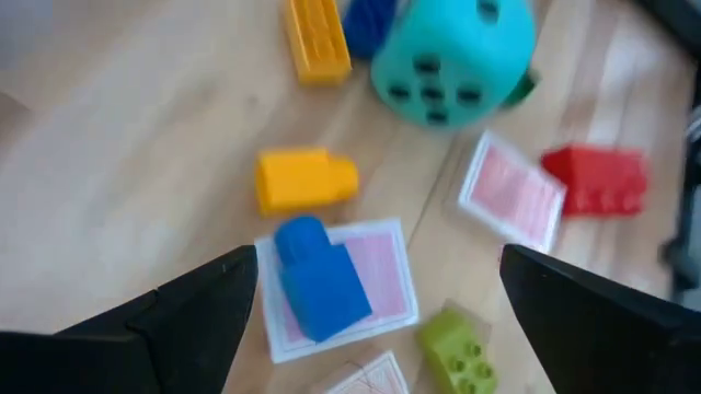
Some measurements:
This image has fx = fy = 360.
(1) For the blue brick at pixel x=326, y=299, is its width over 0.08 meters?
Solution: no
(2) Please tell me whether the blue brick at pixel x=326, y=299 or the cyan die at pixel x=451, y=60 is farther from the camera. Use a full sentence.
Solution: Measured from the camera, the farther of the blue brick at pixel x=326, y=299 and the cyan die at pixel x=451, y=60 is the cyan die.
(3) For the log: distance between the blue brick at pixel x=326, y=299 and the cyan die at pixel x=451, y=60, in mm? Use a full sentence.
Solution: Going straight from the blue brick at pixel x=326, y=299 to the cyan die at pixel x=451, y=60 covers 147 millimeters.
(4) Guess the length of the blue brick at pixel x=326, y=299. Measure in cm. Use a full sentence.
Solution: The estimate for the length of the blue brick at pixel x=326, y=299 is 5.7 centimeters.
